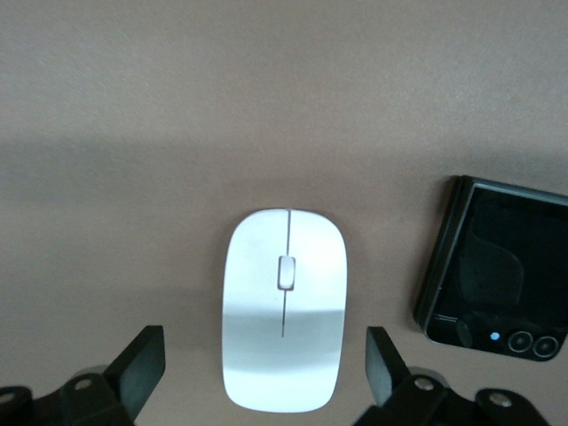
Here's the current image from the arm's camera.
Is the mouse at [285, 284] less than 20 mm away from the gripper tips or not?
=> nope
